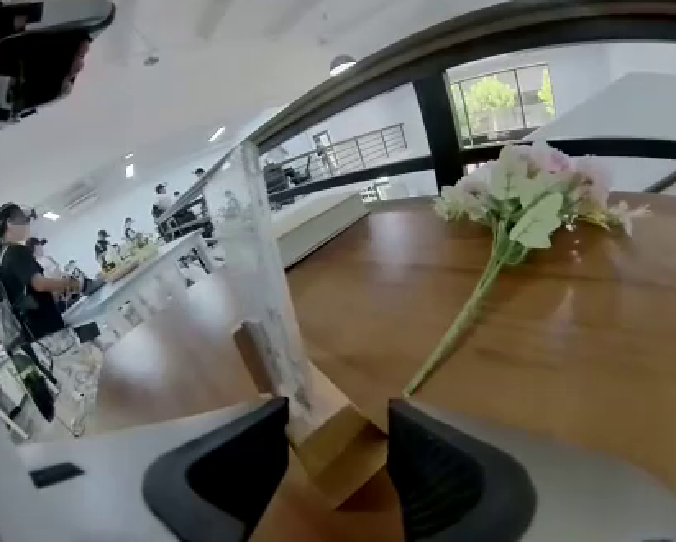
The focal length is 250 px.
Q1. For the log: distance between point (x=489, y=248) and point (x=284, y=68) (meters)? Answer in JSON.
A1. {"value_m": 5.687}

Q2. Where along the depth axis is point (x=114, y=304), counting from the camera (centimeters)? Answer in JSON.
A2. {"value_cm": 82.6}

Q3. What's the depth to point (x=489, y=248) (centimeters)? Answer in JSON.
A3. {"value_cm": 22.6}

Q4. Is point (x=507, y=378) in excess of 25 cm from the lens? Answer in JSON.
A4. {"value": false}

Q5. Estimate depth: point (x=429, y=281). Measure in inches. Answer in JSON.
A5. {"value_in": 8.7}

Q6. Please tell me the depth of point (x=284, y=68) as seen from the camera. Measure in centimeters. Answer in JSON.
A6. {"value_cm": 407.8}

